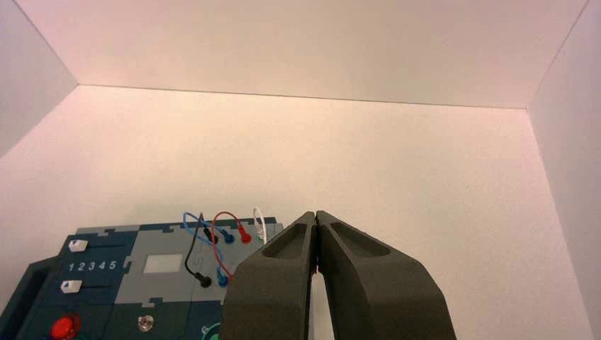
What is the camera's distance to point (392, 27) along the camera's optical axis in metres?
0.53

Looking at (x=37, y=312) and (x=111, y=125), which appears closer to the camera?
(x=37, y=312)

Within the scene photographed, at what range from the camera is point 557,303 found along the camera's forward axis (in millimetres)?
381

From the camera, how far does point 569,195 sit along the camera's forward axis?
436mm

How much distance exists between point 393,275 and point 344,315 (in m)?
0.04

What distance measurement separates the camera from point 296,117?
2.138 feet

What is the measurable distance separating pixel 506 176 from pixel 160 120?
2.329 ft

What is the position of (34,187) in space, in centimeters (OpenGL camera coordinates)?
(-53.7, -3.2, -61.3)

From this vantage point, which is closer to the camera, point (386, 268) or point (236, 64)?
point (386, 268)

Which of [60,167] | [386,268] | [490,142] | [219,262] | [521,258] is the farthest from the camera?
[60,167]

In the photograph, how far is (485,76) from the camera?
55.5cm

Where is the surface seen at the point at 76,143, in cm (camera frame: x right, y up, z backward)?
(-50.1, 6.5, -68.3)

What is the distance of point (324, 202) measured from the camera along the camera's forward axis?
1.689 ft

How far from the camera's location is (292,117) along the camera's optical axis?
25.71 inches

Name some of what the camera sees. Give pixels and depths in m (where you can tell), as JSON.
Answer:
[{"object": "black wire", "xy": [186, 258]}, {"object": "plug", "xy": [206, 281], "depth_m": 0.364}]

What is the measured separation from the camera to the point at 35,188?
0.61m

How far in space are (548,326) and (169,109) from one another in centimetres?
78.5

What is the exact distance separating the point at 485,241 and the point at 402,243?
11.9 centimetres
